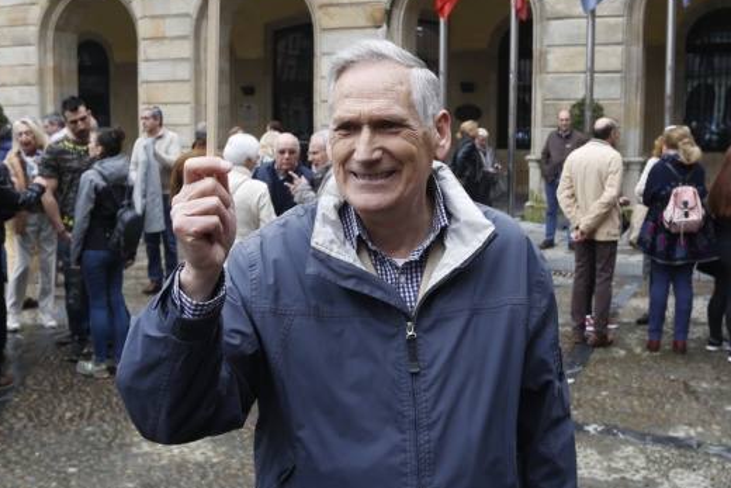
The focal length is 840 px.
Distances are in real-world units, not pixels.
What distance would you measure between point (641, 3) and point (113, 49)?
13.8 metres

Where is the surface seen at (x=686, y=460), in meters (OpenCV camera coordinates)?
(1.73, 1.16, 4.59)

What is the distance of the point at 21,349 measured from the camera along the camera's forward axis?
22.5 feet

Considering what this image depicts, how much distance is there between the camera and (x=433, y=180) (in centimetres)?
184

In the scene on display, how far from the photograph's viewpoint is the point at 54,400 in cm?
560

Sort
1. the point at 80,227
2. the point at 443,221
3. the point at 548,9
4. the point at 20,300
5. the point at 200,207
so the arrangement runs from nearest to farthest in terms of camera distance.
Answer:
the point at 200,207 → the point at 443,221 → the point at 80,227 → the point at 20,300 → the point at 548,9

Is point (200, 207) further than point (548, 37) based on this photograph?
No

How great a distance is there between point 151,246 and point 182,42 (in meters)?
9.41

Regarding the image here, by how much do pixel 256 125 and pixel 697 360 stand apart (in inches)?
600

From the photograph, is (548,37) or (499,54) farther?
(499,54)

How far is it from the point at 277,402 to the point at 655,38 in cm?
1737

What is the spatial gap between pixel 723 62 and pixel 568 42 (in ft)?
18.1

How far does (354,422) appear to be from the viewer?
5.23 ft

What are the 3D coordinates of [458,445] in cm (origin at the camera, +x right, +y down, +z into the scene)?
(18, 37, 159)

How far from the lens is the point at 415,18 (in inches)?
581

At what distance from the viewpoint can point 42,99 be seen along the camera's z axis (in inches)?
690

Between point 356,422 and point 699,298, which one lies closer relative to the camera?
point 356,422

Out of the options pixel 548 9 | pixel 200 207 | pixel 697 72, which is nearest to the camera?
pixel 200 207

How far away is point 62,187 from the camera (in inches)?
267

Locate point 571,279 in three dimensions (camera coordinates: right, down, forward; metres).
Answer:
(2.46, 0.41, 10.05)

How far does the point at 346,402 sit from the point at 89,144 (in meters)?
5.81

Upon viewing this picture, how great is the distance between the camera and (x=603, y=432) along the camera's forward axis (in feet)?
16.4

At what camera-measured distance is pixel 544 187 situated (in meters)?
12.7
